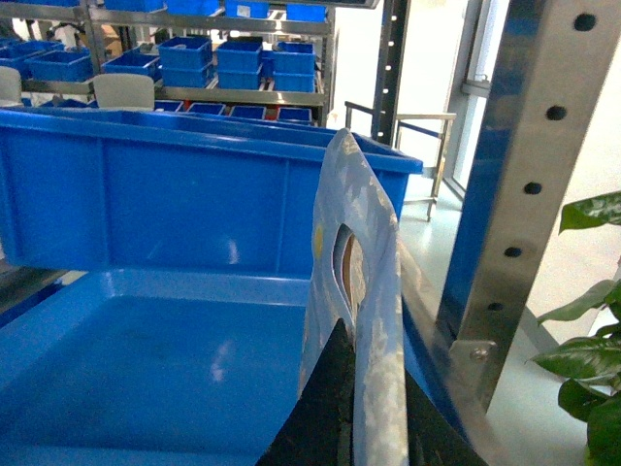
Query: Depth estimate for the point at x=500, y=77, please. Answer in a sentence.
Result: The distance between the lens and the point at x=500, y=77 is 245 mm.
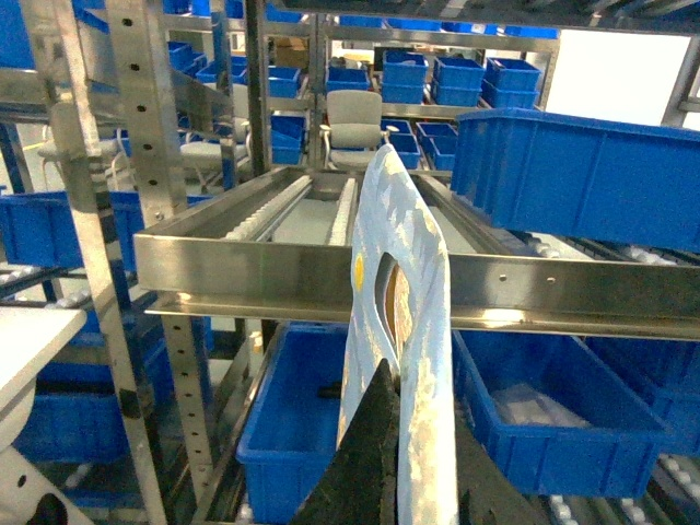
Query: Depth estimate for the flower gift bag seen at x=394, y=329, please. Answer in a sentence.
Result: The distance between the lens and the flower gift bag seen at x=394, y=329 is 112 mm.
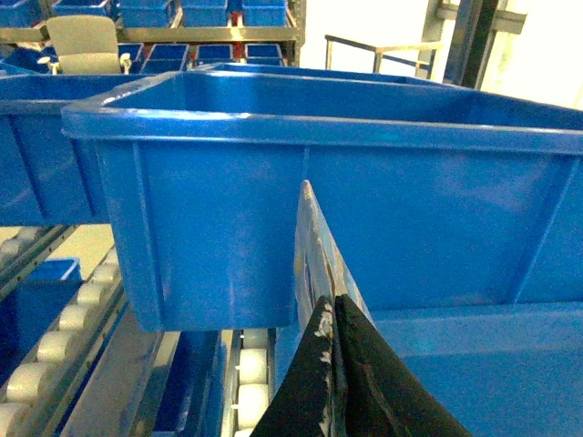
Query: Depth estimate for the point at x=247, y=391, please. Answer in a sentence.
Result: The distance between the lens and the point at x=247, y=391 is 274 mm.
